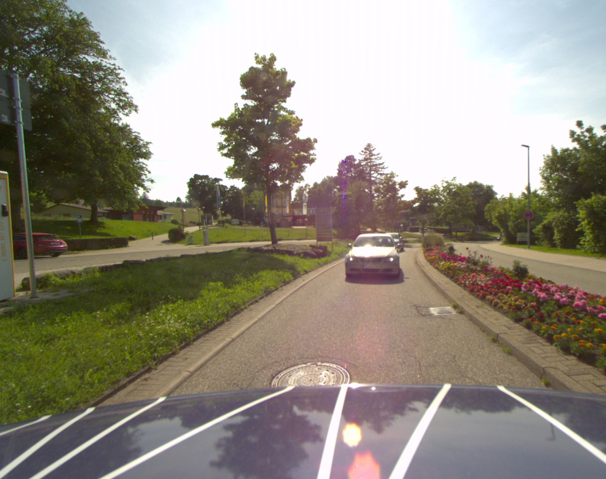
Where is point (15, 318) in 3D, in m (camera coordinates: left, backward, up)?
(3.81, -4.73, -1.06)

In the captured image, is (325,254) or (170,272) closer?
(170,272)

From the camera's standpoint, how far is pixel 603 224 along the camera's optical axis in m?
12.5

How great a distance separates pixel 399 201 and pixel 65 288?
3425 cm

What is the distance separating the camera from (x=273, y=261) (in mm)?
12279

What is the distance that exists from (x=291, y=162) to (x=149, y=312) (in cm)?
1099

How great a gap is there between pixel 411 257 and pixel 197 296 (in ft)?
46.6

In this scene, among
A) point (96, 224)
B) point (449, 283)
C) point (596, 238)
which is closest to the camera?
point (449, 283)

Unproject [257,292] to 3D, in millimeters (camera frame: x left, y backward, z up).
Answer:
(991, -7310, -1222)

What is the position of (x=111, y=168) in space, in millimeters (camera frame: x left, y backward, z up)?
(15165, -26998, 5796)

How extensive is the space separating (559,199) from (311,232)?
45228 millimetres

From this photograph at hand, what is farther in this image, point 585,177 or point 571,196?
point 571,196

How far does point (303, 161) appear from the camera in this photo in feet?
49.6

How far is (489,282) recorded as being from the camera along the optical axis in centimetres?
712

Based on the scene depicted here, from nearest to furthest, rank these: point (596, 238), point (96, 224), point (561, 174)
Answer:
point (596, 238), point (561, 174), point (96, 224)

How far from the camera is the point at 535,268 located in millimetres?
11292

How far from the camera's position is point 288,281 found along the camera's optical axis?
8.84 m

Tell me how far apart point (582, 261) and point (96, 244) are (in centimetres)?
3279

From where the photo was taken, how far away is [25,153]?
2298 centimetres

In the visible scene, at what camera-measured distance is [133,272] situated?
8296 millimetres

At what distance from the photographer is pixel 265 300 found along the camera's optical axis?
279 inches

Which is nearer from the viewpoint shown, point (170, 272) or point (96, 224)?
point (170, 272)

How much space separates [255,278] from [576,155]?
21.8m
